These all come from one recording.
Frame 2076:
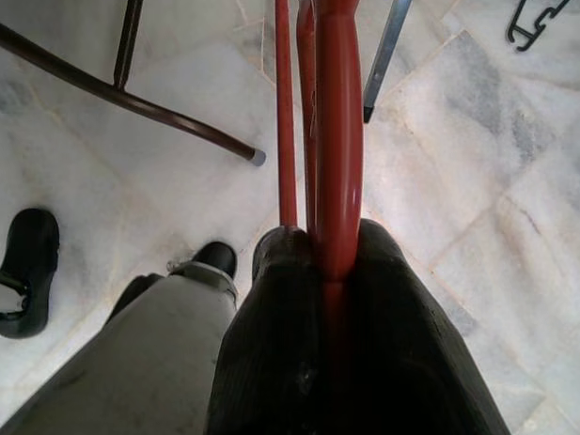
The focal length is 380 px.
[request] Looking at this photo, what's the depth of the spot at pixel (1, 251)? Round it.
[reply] 59 centimeters, roughly.
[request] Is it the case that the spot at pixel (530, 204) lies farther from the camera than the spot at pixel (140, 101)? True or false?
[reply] True.
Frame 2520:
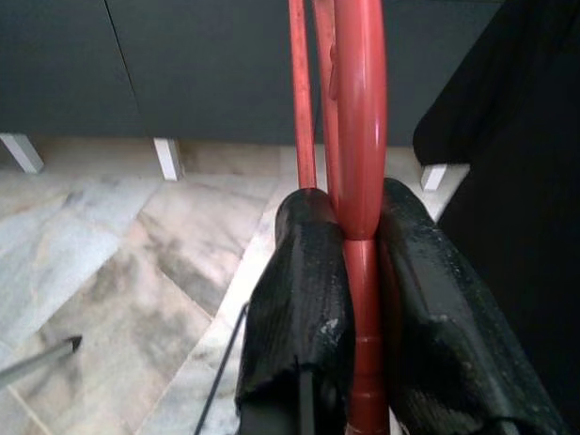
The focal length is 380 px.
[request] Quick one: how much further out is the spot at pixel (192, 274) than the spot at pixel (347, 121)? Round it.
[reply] Roughly 86 centimeters.
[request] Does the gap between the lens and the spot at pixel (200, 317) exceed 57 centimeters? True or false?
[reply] True.
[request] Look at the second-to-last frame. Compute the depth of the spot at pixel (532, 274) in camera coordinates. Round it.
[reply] 69 centimeters from the camera.
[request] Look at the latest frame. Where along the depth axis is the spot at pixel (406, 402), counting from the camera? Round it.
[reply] Looks like 6 centimeters.
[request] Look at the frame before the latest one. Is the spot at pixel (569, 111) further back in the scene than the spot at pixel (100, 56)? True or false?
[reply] True.
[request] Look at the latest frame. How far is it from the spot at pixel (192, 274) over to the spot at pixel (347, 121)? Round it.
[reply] It's about 91 centimeters.
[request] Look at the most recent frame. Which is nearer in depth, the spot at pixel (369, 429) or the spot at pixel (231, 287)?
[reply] The nearer one is the spot at pixel (369, 429).
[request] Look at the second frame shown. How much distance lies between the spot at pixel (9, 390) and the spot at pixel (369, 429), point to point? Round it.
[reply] approx 93 centimeters
